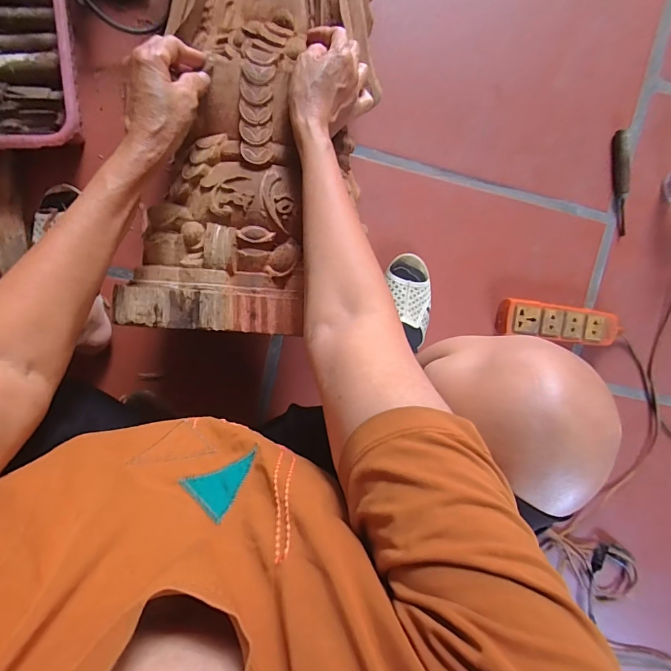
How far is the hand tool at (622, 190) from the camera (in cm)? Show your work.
Opposite edges: (621, 129), (621, 238)
Real span across the line of sight ~ 18.3 cm
Apparent span = 238 - 129 = 109 px
Focal length ~ 400 px
Distance from the camera = focal length * real span / apparent span = 400 * 18.3 / 109 = 67.2 cm
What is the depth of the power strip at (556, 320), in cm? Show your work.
Opposite edges: (496, 315), (619, 332)
Real span across the line of sight ~ 21.1 cm
Apparent span = sqrt((619 - 496)**2 + (332 - 315)**2) = 124 px
Distance from the camera = focal length * real span / apparent span = 400 * 21.1 / 124 = 68.1 cm
